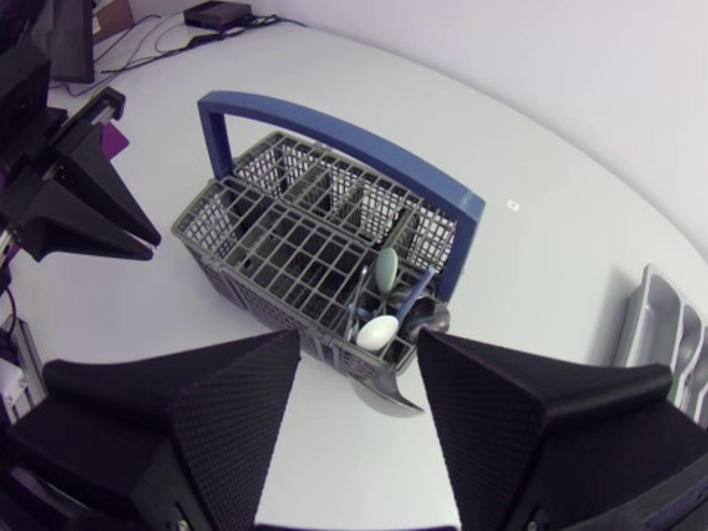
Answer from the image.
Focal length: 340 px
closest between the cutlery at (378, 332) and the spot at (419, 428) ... cutlery at (378, 332)
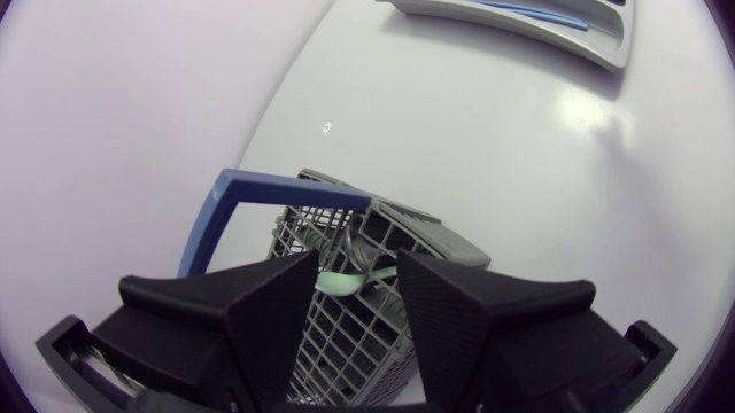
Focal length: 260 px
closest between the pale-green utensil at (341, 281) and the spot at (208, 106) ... pale-green utensil at (341, 281)
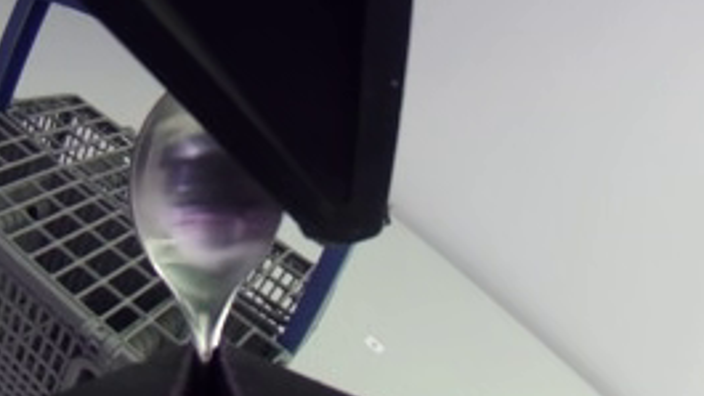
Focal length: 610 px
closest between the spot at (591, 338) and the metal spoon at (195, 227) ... metal spoon at (195, 227)
